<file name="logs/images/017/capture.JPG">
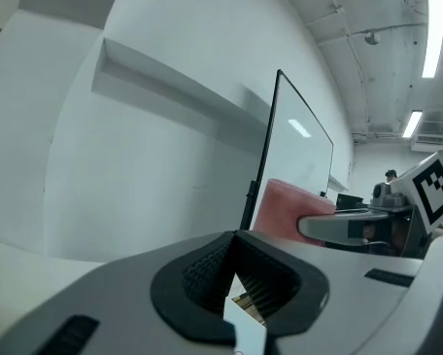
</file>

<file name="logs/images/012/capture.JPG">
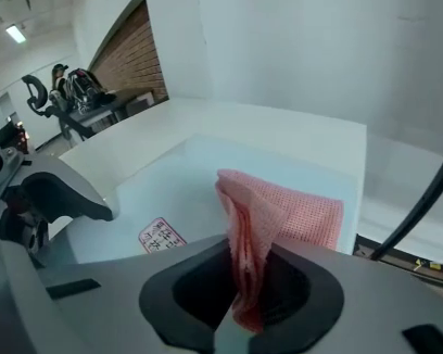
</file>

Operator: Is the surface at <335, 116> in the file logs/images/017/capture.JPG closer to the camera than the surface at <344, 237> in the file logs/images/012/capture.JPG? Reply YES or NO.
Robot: NO
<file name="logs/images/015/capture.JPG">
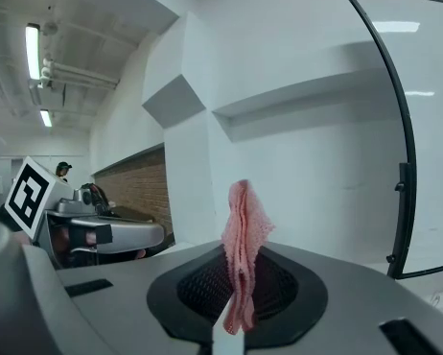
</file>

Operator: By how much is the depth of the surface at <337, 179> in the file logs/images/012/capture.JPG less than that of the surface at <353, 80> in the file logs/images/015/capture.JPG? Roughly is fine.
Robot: 19 cm
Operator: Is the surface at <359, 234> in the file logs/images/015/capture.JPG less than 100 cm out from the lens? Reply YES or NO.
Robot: YES
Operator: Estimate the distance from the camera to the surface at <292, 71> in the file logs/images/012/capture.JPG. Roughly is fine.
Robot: 47 cm
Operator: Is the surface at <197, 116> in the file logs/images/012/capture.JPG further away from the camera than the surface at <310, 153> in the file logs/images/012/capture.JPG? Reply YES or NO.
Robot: YES
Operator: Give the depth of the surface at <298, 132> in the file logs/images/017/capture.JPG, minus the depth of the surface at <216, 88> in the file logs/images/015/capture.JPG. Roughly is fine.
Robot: 11 cm
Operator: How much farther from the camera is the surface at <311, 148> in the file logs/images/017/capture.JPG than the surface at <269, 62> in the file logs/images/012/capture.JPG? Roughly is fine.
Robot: 40 cm
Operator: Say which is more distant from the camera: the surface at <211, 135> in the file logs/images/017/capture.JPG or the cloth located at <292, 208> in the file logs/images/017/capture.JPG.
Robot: The surface at <211, 135> in the file logs/images/017/capture.JPG
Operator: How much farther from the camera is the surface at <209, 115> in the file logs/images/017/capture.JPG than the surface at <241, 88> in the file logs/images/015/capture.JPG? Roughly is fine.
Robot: 16 cm
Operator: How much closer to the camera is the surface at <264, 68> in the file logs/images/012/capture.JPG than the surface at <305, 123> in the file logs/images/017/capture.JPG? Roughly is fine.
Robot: 28 cm
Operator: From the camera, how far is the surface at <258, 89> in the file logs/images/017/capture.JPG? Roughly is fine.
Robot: 72 cm
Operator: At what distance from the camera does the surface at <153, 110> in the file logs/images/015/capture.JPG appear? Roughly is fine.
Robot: 80 cm
